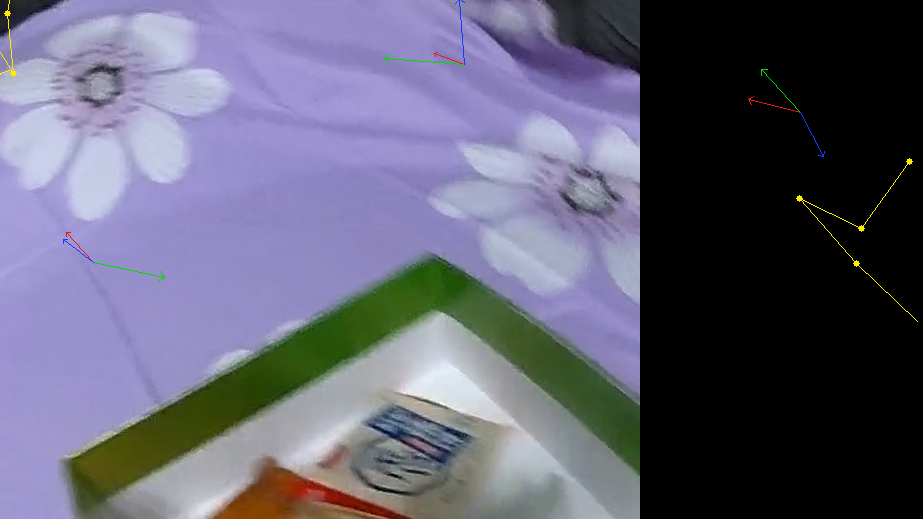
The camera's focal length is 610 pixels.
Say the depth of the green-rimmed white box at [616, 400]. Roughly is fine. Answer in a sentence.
The camera sees the green-rimmed white box at [616, 400] at a depth of 21 cm.
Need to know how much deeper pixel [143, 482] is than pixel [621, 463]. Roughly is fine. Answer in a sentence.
Taking pixel [621, 463] as the reference, pixel [143, 482] is farther away by 4 cm.
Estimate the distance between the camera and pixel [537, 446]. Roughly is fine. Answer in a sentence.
Pixel [537, 446] sits 27 cm from the camera.
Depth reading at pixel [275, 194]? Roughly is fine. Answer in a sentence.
The camera's distance to pixel [275, 194] comes out to 53 cm.
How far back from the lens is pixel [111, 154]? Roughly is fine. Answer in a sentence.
The z-distance from the camera to pixel [111, 154] is 57 cm.
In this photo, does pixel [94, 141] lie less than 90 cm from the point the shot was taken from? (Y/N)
Y
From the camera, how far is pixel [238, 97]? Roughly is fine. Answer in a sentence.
The picture puts pixel [238, 97] at a depth of 60 cm.
